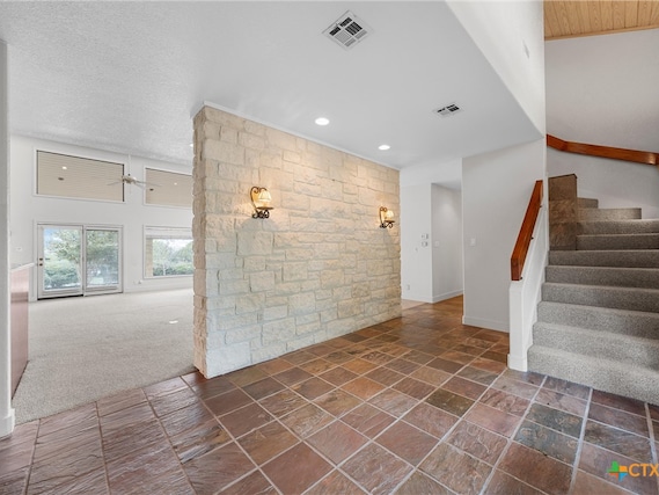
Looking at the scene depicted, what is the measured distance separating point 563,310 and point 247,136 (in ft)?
12.0

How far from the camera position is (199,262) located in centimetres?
276

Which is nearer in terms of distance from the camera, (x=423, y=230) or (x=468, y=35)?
(x=468, y=35)

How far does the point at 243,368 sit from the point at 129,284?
22.2 ft

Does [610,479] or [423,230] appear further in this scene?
[423,230]

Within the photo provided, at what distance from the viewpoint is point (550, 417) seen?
1.90 metres

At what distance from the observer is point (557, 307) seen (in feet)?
9.34

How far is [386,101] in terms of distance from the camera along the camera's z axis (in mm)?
2631

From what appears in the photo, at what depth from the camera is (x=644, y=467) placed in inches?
57.6

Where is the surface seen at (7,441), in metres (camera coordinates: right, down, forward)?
(-2.03, 1.22, 1.85)

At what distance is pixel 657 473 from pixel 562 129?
5.13 metres

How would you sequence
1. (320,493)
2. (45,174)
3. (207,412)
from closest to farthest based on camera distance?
1. (320,493)
2. (207,412)
3. (45,174)

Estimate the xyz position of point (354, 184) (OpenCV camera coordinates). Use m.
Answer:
(0.38, -0.90, 4.09)

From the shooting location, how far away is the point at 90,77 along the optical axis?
7.77ft

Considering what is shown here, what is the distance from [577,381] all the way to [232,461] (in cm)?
276

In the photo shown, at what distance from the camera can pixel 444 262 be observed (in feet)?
20.6

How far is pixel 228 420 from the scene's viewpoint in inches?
79.1

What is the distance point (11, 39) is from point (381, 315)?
455 cm

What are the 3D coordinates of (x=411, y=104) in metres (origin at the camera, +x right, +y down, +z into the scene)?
(0.79, -1.36, 2.69)

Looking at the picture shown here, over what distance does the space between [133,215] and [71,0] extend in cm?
737

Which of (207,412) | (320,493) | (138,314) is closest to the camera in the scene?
(320,493)

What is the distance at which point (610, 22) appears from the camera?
14.1ft

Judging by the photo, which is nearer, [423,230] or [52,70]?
[52,70]
